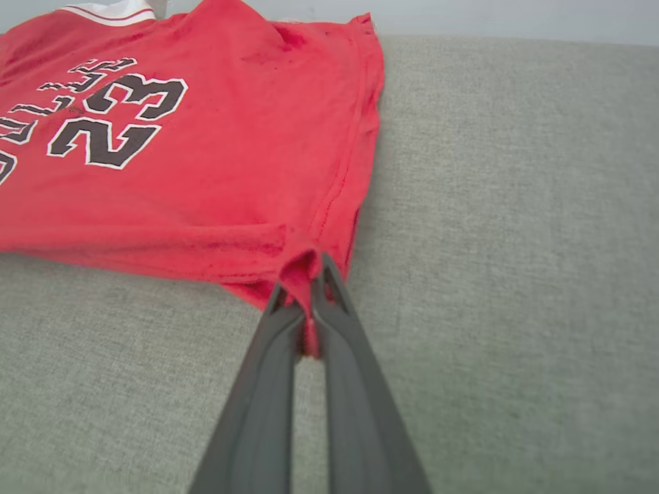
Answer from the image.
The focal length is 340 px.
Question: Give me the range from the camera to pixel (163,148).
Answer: 8.0 in.

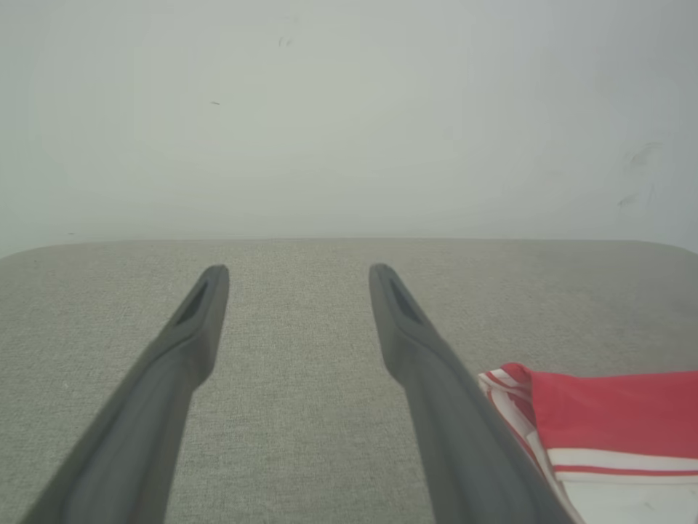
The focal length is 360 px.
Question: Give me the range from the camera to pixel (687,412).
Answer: 11.5 in.

